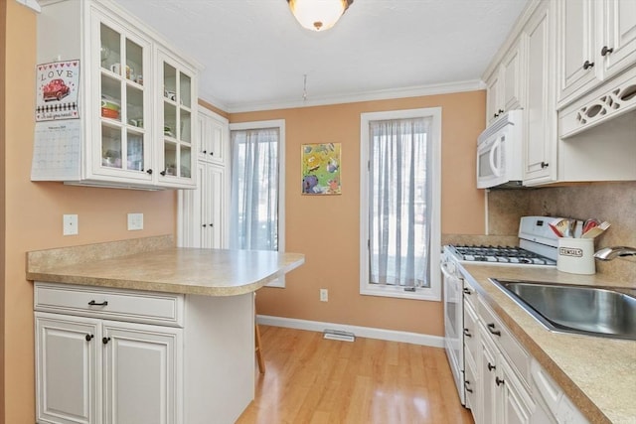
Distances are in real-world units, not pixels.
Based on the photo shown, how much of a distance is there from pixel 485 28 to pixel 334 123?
1.50 meters

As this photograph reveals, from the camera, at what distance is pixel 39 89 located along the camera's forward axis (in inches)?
60.6

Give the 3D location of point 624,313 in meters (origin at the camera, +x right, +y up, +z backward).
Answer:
(1.24, -0.41, -1.19)

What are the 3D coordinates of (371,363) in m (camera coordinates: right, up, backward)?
(0.44, -1.27, -2.43)

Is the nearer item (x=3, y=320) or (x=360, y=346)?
(x=3, y=320)

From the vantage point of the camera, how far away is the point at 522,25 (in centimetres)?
173

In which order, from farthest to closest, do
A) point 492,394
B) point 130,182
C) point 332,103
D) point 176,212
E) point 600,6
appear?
point 332,103
point 176,212
point 130,182
point 492,394
point 600,6

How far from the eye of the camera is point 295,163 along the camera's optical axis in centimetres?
317

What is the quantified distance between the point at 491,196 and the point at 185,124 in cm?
261

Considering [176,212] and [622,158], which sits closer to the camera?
[622,158]

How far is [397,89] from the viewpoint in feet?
9.26

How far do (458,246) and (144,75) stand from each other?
2605 mm

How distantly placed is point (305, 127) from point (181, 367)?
2.48 meters

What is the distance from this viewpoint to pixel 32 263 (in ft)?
4.96

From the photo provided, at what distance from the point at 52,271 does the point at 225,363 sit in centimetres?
102

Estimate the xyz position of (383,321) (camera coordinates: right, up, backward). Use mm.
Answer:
(648, -1088, -2912)

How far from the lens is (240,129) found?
3367 millimetres

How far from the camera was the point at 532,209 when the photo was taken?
2.46 meters

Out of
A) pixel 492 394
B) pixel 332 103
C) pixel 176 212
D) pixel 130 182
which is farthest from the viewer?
pixel 332 103

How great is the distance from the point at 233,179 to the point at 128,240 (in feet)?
4.93

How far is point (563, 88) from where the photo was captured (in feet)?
4.40

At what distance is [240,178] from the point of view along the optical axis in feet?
11.1
